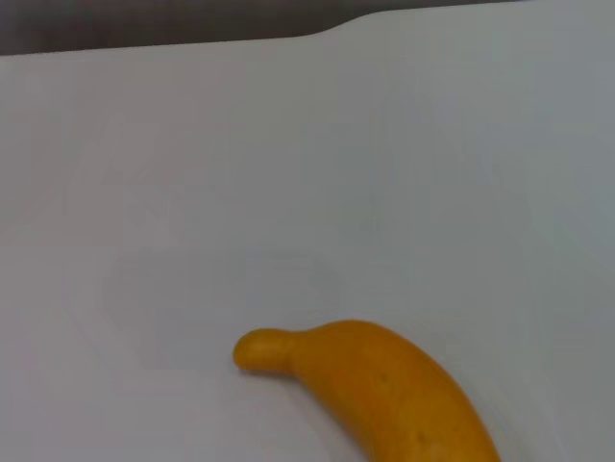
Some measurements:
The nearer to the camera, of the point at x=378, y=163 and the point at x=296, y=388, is the point at x=296, y=388.
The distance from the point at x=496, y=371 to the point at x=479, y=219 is 7.3 cm.
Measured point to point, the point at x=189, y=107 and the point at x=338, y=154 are 9.7 cm apart.
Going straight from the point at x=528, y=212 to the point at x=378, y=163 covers 7.6 cm.
